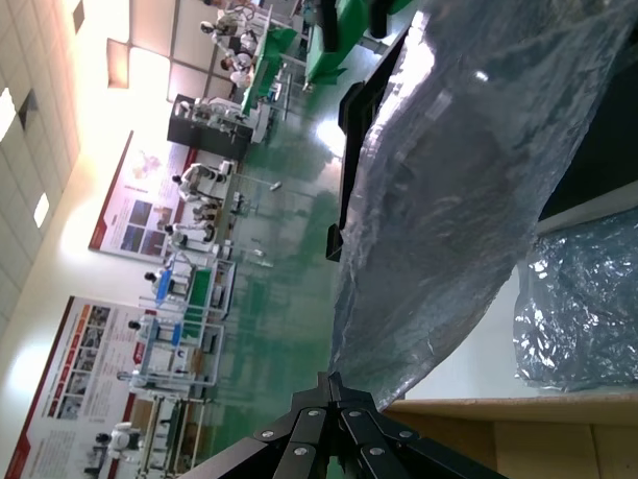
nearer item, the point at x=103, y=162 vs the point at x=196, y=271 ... point at x=196, y=271
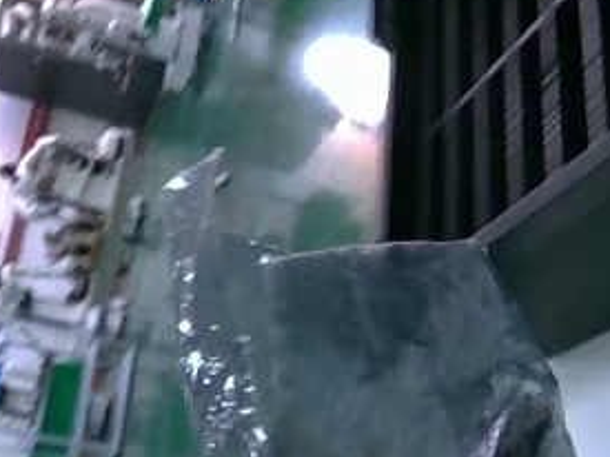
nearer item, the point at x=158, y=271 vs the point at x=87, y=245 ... point at x=87, y=245
